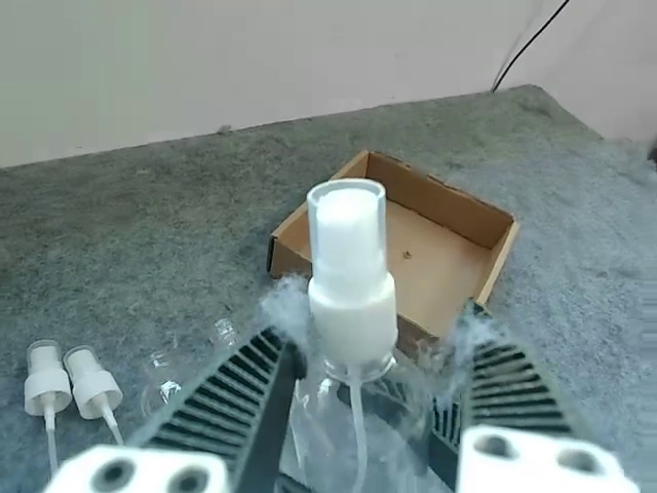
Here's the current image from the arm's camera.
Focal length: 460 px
Straight-line distance, the point at (446, 191) to the box at (441, 248)?
A: 5.1 centimeters
B: 2.8 centimeters
Answer: A: 5.1 centimeters
Calculate the distance from the point at (400, 49) to the point at (7, 233).
A: 4.7 centimeters
B: 20.4 centimeters
C: 9.7 centimeters
D: 42.8 centimeters
Answer: D: 42.8 centimeters
Depth of the box at (441, 248) from the viewer?
A: 21.6 centimeters
B: 11.2 centimeters
C: 41.4 centimeters
Answer: C: 41.4 centimeters
